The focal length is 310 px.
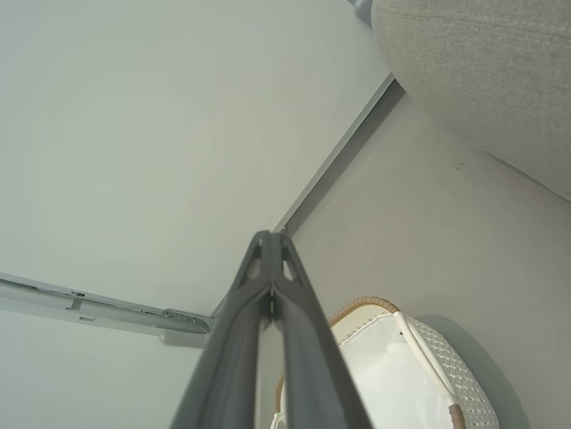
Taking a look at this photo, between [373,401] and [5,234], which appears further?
[5,234]

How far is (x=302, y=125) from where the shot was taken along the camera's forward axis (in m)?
0.710

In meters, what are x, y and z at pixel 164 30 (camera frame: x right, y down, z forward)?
(-0.221, -0.339, 0.539)

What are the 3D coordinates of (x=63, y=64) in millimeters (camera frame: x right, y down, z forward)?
(-408, -278, 521)

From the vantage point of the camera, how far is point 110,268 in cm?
80.7

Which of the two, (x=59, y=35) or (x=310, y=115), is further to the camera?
(x=310, y=115)

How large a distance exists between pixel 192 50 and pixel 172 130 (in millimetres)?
167

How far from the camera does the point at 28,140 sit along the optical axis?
57.0 cm

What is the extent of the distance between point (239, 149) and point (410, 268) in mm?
437

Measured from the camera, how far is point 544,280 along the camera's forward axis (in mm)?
413

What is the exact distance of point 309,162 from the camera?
0.769m

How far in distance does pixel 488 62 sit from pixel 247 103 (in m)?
0.494

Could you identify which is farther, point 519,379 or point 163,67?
point 163,67

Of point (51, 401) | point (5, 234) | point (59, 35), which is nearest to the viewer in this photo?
point (59, 35)

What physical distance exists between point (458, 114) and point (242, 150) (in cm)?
46.9

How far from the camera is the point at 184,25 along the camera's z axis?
21.40 inches

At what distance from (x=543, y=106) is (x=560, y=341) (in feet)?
1.055

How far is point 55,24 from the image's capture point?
0.486 metres

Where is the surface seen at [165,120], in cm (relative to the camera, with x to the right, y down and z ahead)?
(-25.4, -19.9, 62.8)

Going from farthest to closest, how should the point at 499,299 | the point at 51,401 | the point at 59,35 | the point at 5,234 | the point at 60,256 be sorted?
the point at 60,256, the point at 5,234, the point at 51,401, the point at 59,35, the point at 499,299

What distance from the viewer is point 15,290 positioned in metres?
0.703

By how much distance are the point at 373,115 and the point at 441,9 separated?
0.552 m

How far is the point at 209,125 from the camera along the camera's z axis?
65.7 centimetres
